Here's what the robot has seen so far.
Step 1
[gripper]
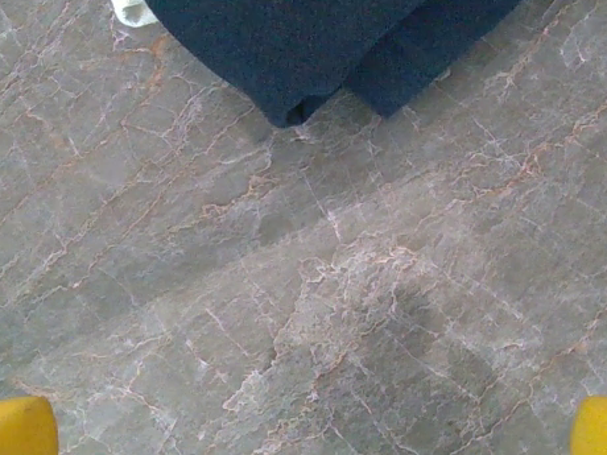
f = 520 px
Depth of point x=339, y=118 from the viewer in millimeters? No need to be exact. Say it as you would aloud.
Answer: Two hundred eighteen millimetres.
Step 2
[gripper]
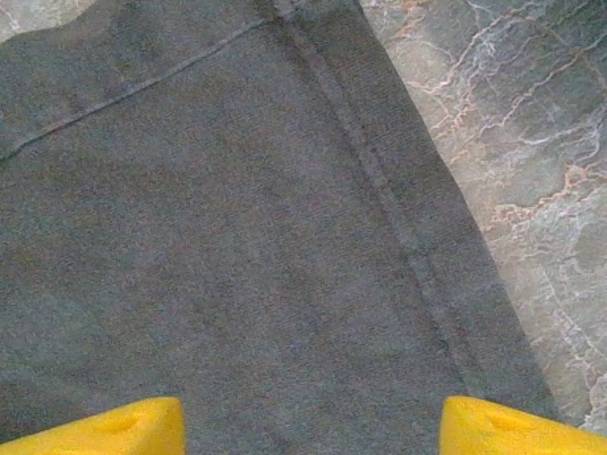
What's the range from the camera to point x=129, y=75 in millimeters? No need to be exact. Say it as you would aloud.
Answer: One hundred fifty-one millimetres.
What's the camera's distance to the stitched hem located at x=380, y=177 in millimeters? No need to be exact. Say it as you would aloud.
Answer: One hundred fifty-two millimetres.
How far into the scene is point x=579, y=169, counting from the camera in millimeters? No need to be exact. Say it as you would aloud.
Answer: One hundred fifty millimetres.
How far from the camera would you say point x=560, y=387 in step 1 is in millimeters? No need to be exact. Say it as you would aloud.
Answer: One hundred eighty-seven millimetres.
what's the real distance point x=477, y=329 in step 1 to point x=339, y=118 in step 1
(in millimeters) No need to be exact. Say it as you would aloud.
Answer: One hundred two millimetres.
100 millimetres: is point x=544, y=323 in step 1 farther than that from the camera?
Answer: Yes.
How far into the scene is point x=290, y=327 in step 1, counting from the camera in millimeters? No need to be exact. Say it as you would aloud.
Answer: Two hundred seven millimetres.
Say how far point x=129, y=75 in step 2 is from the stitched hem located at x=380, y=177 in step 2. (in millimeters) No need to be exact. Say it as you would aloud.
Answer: Seventy-nine millimetres.
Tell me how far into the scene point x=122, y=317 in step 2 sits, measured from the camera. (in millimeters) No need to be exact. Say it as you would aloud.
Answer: One hundred fifty-eight millimetres.
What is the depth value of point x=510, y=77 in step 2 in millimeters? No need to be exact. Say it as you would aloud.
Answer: One hundred forty-eight millimetres.
